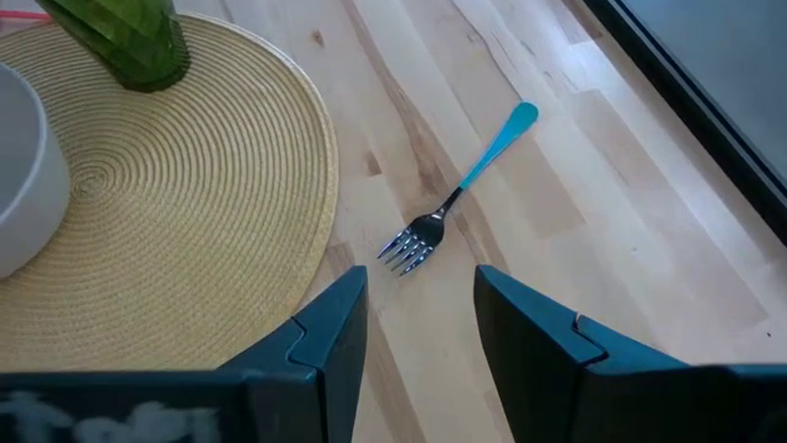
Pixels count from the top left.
The remaining forward travel before the fingers are even with the blue-handled fork at (428, 229) is 17.7 centimetres.
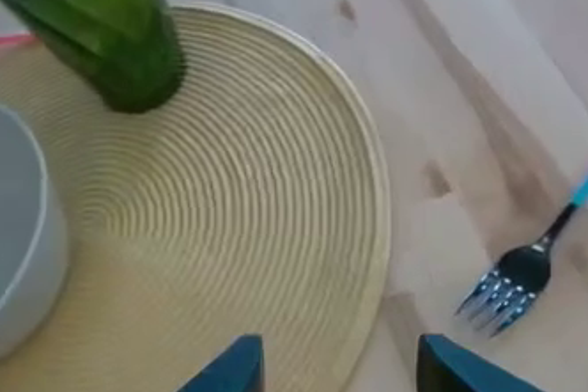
The remaining forward travel before the fingers are even with the fork at (585, 192) is 20.2 centimetres.
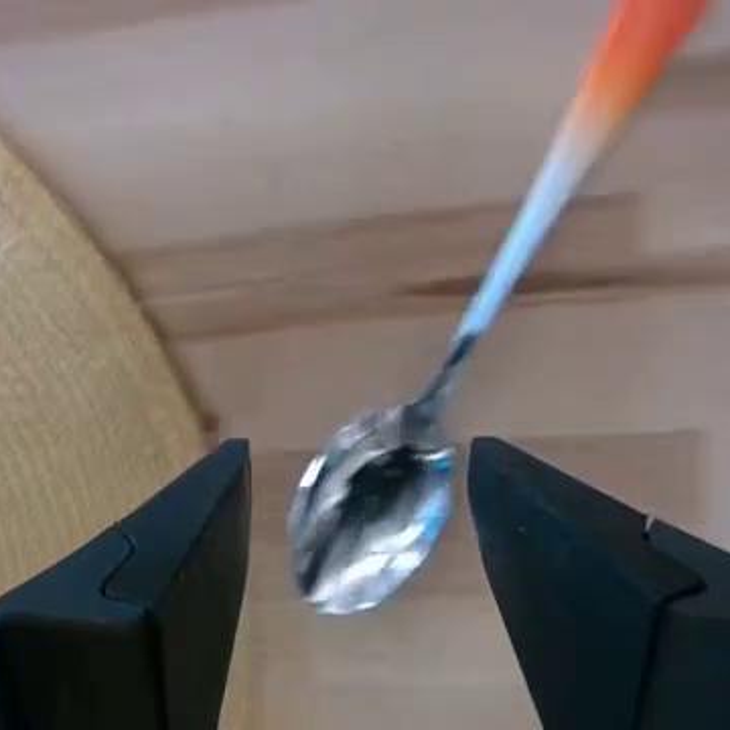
The remaining forward travel before the fingers are even with the orange-handled spoon at (366, 522) is 5.6 centimetres.
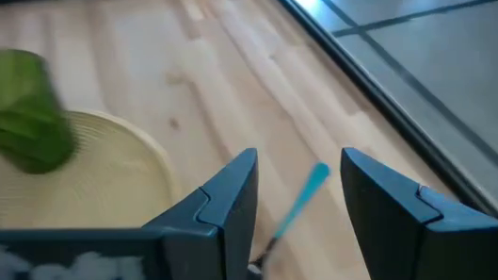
The remaining forward travel before the fingers are even with the blue-handled metal fork at (297, 204) is 19.4 centimetres.
